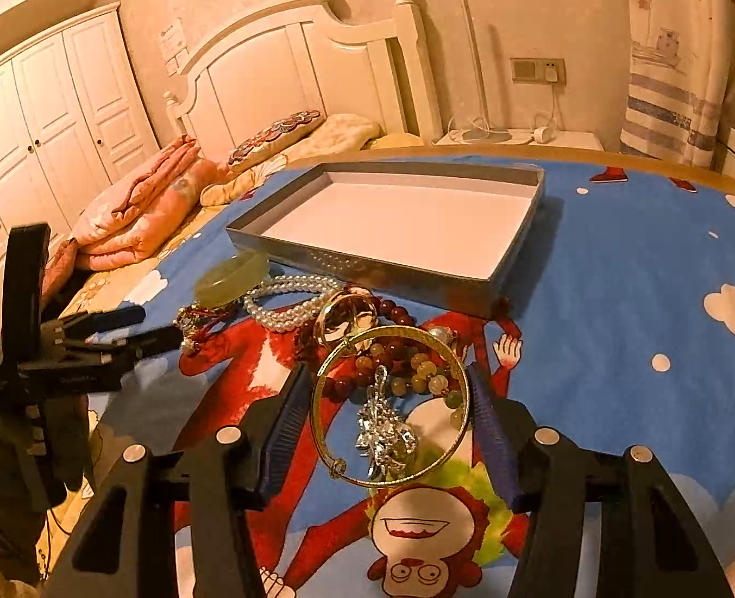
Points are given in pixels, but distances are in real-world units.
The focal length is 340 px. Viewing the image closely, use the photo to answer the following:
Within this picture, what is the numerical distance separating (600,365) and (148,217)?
3.951 feet

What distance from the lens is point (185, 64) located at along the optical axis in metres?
1.218

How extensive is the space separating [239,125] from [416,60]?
956 mm

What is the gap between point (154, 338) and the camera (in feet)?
0.616

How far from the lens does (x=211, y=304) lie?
263 mm

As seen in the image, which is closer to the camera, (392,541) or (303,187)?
(392,541)

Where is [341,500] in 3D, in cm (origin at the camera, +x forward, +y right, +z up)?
(13.9, -1.3, -9.7)

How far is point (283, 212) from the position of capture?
0.394m

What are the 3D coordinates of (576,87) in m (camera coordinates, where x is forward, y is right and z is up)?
(0.721, 0.630, 0.645)

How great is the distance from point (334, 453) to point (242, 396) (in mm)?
80

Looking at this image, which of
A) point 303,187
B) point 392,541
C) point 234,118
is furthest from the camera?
point 234,118

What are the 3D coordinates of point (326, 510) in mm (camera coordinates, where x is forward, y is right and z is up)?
(137, -21, -101)

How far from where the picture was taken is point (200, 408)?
8.08 inches

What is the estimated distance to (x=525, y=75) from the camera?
2.573 ft

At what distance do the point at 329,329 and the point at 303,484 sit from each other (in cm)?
10.4

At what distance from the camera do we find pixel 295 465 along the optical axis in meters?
0.160

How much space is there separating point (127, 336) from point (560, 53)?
3.806 feet

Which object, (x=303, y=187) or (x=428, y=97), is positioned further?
(x=428, y=97)

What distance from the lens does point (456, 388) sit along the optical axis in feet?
0.548

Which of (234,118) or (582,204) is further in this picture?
(234,118)

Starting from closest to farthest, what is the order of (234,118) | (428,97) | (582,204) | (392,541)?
(392,541) < (582,204) < (428,97) < (234,118)

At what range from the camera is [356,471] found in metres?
0.151

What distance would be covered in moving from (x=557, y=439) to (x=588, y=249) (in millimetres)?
208
